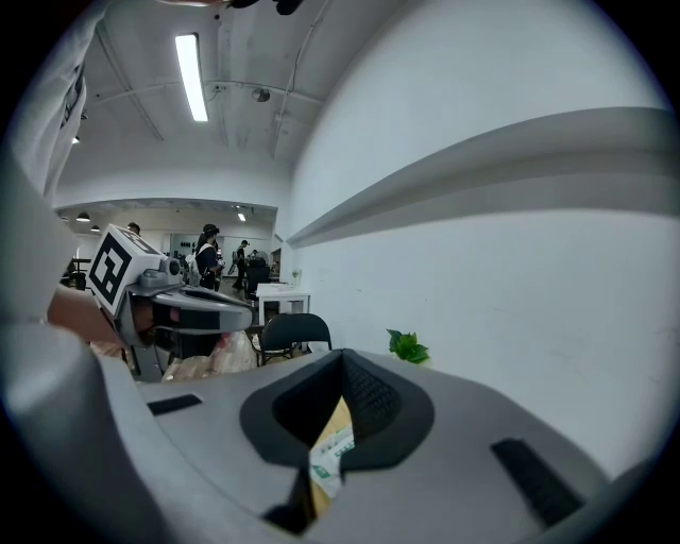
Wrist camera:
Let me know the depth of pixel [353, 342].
The depth is 1028 millimetres.
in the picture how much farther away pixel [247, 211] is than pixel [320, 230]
The gap is 2657 millimetres.
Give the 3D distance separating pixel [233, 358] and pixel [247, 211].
Approximately 4353 millimetres.
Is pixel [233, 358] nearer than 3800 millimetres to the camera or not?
Yes.
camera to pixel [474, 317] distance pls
The camera is 411 millimetres from pixel [474, 317].
